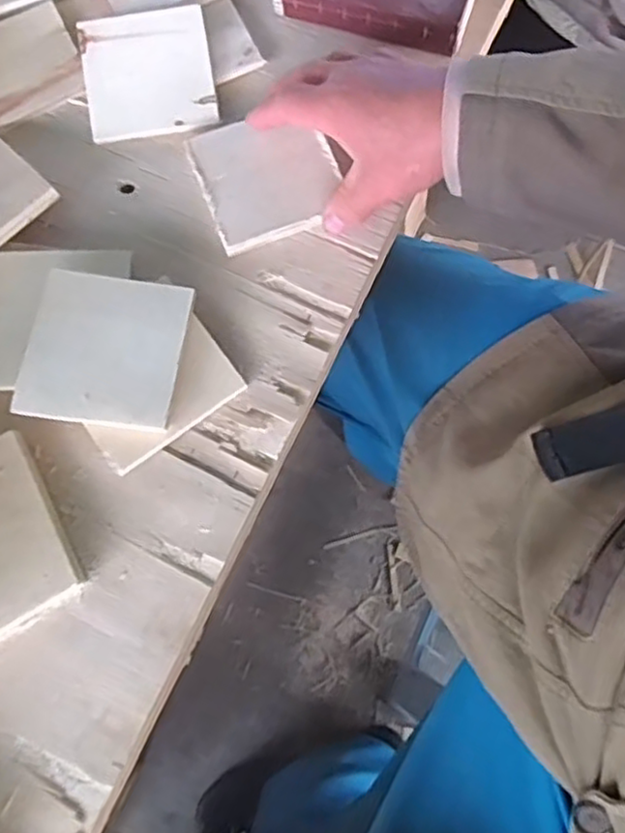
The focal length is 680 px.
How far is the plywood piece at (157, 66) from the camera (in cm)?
50.7
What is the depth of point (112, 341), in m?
0.421
